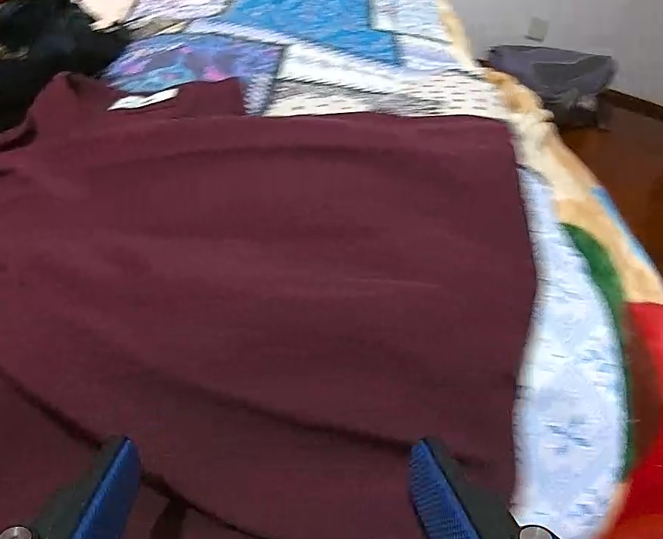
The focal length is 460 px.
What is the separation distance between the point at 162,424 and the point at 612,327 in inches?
8.56

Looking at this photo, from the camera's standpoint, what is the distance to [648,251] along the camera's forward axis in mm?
1111

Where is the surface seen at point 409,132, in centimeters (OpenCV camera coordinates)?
(4.9, -8.4, 27.6)

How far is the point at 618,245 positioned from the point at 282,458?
27.7 cm

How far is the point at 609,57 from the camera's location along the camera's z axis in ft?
4.289

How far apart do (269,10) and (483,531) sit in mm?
723

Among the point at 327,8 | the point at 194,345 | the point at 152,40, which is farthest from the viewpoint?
the point at 327,8

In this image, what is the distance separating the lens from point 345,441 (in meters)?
0.144

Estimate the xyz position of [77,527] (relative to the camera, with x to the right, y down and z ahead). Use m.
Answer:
(-0.044, 0.045, 0.064)

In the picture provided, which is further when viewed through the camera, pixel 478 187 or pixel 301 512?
pixel 478 187

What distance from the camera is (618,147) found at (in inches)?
57.01

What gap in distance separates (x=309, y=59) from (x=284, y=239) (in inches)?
14.04

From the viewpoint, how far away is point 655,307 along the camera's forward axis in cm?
24.7

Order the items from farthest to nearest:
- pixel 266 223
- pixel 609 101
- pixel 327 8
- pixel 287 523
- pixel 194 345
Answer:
pixel 609 101
pixel 327 8
pixel 266 223
pixel 194 345
pixel 287 523

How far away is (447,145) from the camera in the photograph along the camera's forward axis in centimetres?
27.0

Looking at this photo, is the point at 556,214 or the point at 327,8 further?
the point at 327,8

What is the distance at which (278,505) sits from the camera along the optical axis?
0.128 meters

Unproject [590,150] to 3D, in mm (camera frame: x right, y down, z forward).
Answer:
(898, -431, 1394)

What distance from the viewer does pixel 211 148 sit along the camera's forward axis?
261 mm

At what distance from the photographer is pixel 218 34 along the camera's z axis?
0.484 meters

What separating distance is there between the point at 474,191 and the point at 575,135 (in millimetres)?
1506

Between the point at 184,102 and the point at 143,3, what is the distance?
1.496ft

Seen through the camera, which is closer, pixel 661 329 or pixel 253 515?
pixel 253 515
